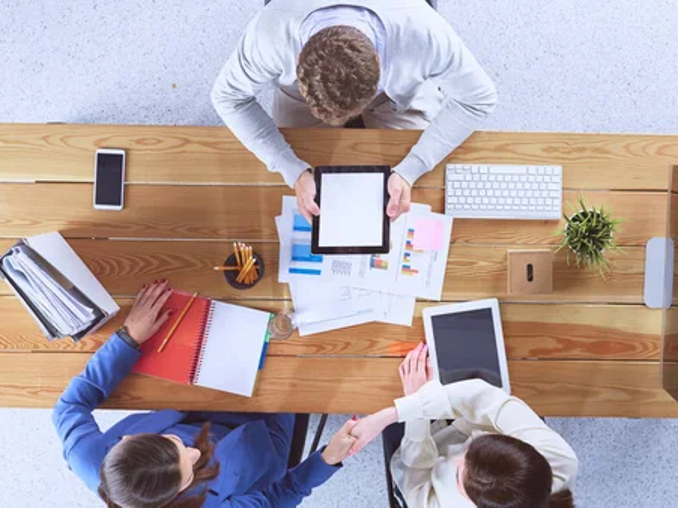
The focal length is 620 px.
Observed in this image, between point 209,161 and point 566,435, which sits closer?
point 209,161

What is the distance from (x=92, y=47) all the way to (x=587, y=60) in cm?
185

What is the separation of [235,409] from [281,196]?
1.92ft

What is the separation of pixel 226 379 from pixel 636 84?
5.96 feet

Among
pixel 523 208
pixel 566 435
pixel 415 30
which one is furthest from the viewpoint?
pixel 566 435

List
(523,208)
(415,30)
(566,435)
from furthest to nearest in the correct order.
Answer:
(566,435) → (523,208) → (415,30)

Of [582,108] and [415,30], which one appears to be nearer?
[415,30]

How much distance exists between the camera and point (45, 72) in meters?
2.35

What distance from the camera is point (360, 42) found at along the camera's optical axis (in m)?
1.19

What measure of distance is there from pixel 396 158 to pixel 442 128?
6.1 inches

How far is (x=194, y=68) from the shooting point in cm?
234

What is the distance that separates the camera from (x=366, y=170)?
153 centimetres

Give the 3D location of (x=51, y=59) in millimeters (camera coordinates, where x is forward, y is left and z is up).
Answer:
(2348, 1070, 727)

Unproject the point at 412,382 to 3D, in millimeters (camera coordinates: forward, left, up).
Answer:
(1604, -193, -336)

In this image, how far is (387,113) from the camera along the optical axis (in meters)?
1.77

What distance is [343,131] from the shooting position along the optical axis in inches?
64.5

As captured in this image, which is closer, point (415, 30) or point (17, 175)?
point (415, 30)

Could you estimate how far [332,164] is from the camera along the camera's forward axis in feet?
5.41

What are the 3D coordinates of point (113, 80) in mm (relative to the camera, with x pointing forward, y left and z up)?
(2347, 843, 650)

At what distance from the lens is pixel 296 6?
135cm

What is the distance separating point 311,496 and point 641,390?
126cm

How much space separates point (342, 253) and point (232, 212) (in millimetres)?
340

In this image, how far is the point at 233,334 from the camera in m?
1.64
